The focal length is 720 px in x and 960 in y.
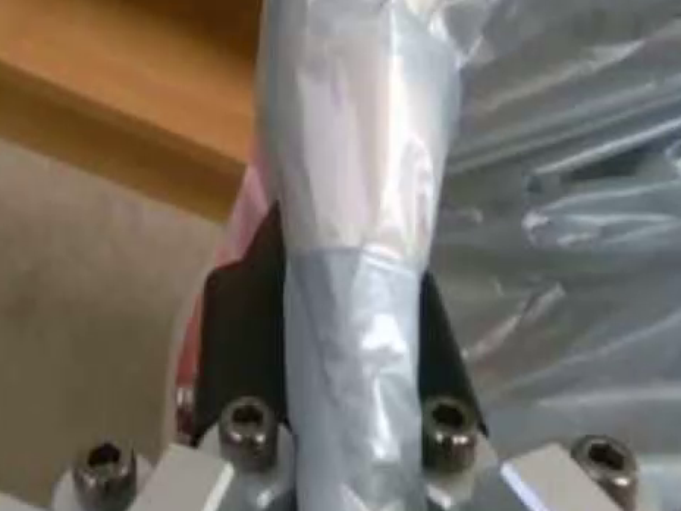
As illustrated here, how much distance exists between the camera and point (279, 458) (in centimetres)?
10.1

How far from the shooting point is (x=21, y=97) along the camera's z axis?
0.443 meters

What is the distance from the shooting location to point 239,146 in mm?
476

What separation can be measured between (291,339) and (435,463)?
2.5cm

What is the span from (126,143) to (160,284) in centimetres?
7.5

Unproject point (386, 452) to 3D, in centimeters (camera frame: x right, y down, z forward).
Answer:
(0.6, 1.9, 9.6)

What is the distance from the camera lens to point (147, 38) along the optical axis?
474mm

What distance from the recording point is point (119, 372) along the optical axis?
17.38 inches

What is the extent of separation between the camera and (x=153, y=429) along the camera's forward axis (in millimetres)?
439

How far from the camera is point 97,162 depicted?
18.92 inches

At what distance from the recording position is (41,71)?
16.58 inches

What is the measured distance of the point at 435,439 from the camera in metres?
0.100

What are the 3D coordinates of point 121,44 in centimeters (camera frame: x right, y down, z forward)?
(-14.5, -10.4, 46.1)

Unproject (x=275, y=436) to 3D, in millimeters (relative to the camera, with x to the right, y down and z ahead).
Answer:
(-9, 19, 101)

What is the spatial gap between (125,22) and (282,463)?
16.48 inches
